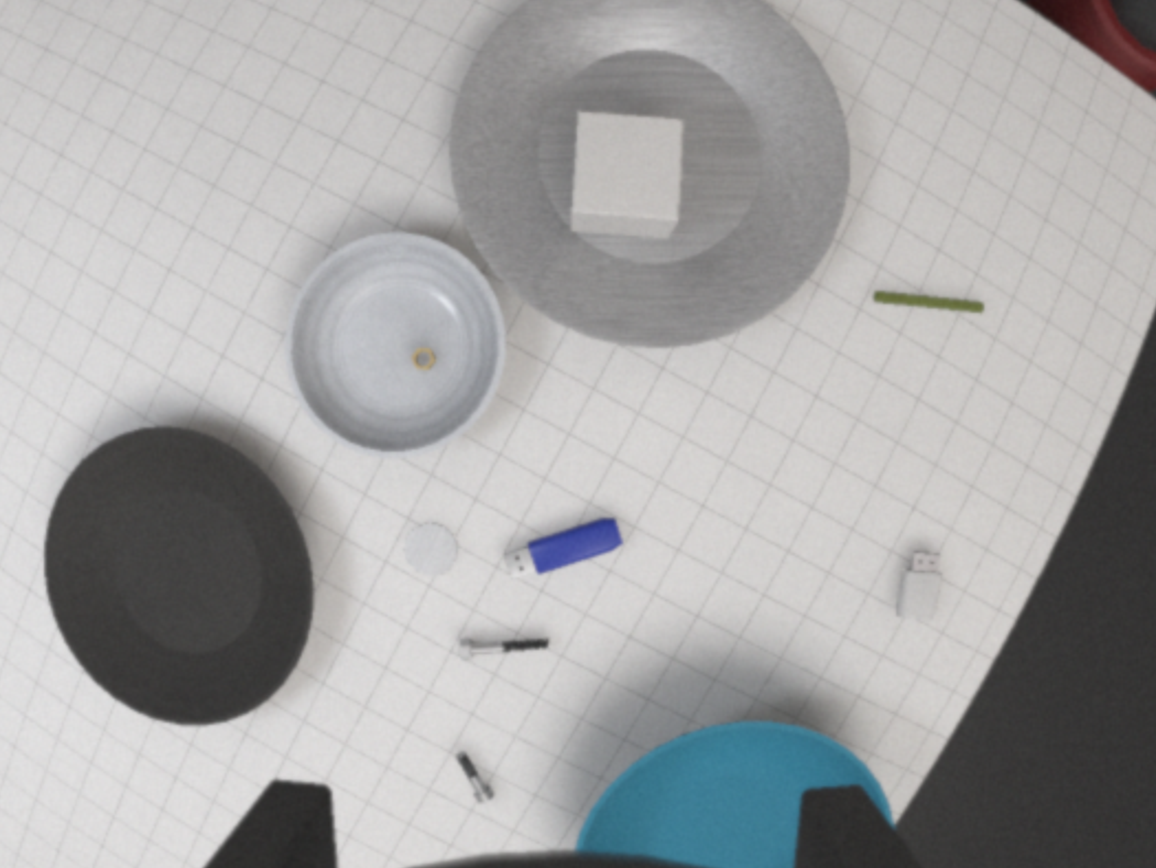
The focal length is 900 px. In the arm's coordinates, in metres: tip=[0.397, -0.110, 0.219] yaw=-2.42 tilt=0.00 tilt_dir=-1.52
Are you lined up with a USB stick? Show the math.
USB stick: pixel (564, 547)
Spot straight below the gripper: (567, 554)
Error right in the picture ≈ -0.001 m
Error up in the picture ≈ 0.003 m
Picture right, in the arm's axes = (cos(yaw), sin(yaw)) = (cos(-2.42), sin(-2.42)) = (-0.751, -0.661)
Picture up, in the arm's axes = (-sin(yaw), cos(yaw)) = (0.661, -0.751)
Move = error right × picture right + error up × picture up = -0.001 × (-0.751, -0.661) + 0.003 × (0.661, -0.751) = (0.003, -0.002) m
Target = tip + move = (0.397, -0.110) + (0.003, -0.002) = (0.400, -0.112) m
Length of the move = √(0.003² + (-0.002)²) = 0.004 m
Lined up (within 0.02 m)? 0.004 < 0.02, so yes
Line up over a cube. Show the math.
Cube: pixel (626, 175)
Spot straight below the gripper: (567, 554)
Error right in the picture ≈ 0.023 m
Error up in the picture ≈ 0.162 m
Picture right, in the arm's axes = (cos(yaw), sin(yaw)) = (cos(-2.42), sin(-2.42)) = (-0.751, -0.661)
Picture up, in the arm's axes = (-sin(yaw), cos(yaw)) = (0.661, -0.751)
Move = error right × picture right + error up × picture up = 0.023 × (-0.751, -0.661) + 0.162 × (0.661, -0.751) = (0.090, -0.137) m
Target = tip + move = (0.397, -0.110) + (0.090, -0.137) = (0.487, -0.247) m
Length of the move = √(0.090² + (-0.137)²) = 0.164 m
Lined up to begin with (within 0.02 m)? 0.164 ≥ 0.02, so no
